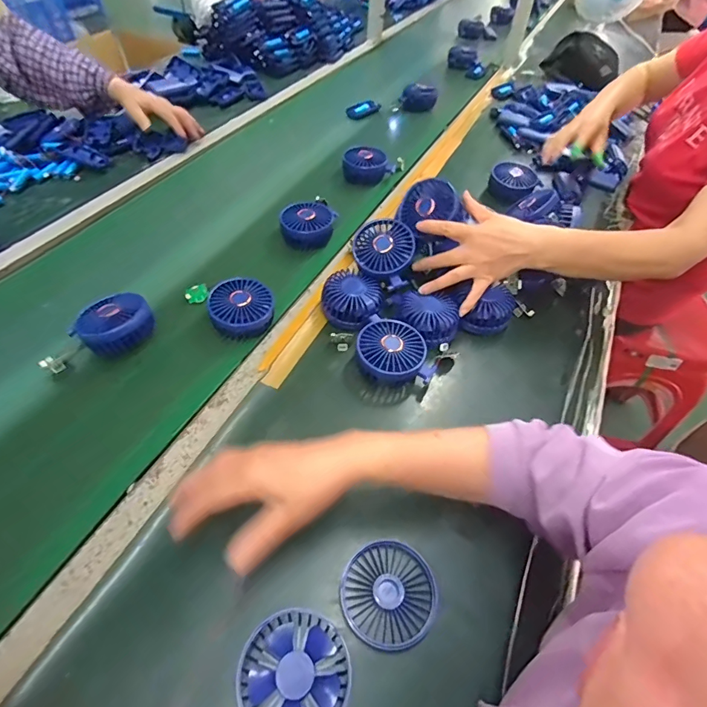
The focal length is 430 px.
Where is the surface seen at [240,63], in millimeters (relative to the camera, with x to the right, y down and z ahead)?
(-284, -728, 1067)

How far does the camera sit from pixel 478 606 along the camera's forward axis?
1.295ft

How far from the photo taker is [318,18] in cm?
115.7

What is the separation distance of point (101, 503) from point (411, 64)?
143.0 centimetres

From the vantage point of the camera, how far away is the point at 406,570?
1.358 feet

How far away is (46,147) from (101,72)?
0.588ft

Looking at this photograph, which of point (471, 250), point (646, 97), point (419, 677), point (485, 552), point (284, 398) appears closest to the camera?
point (419, 677)

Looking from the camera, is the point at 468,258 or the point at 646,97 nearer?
the point at 468,258

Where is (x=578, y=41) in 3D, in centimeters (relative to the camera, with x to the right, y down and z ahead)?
(60.4, -83.7, 114.0)

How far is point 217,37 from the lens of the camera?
3.546ft

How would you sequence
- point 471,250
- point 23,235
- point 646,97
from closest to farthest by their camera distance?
point 471,250 → point 23,235 → point 646,97

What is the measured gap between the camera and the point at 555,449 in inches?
14.54

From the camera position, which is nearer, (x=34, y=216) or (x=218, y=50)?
(x=34, y=216)

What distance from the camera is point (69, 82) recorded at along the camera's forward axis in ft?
2.64

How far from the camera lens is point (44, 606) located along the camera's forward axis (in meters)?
0.37

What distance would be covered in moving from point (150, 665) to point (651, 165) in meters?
0.96

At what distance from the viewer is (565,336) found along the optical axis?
24.48 inches

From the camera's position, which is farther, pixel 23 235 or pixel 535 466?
pixel 23 235

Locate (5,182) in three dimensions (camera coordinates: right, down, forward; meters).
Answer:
(-0.603, -0.297, 0.737)

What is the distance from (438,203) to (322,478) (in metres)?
0.42

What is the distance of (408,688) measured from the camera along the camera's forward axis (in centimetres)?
35.7

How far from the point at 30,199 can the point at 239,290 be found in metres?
0.45

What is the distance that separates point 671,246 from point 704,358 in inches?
21.42
